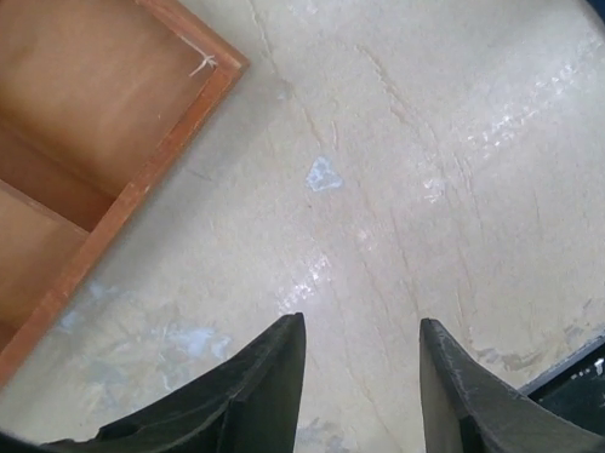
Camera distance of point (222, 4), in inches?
Approximately 9.2 inches.
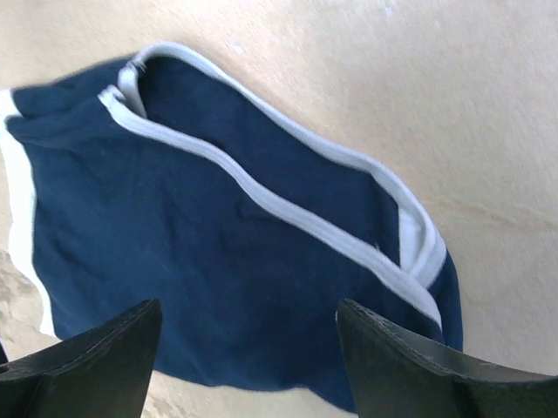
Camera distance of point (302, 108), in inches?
Approximately 5.9 inches.
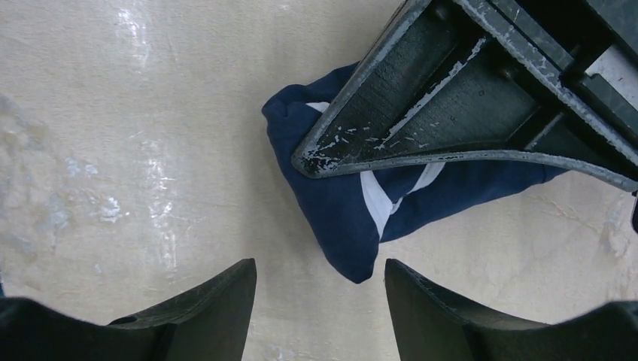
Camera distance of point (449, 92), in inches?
Approximately 4.3 inches.
